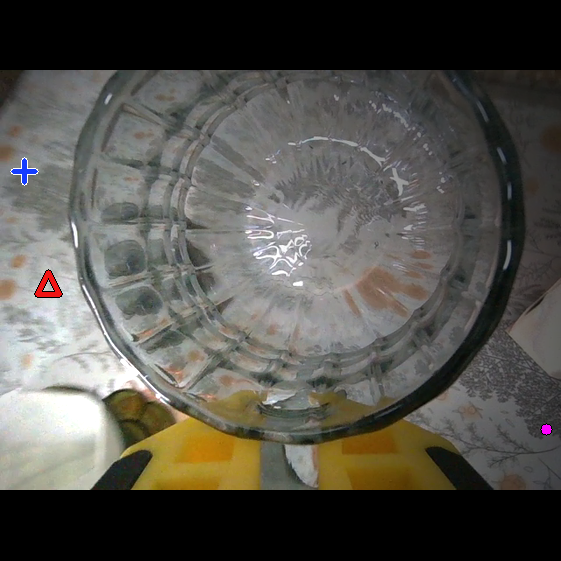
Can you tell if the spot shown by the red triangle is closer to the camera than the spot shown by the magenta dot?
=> no
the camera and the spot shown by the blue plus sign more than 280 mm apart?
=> yes
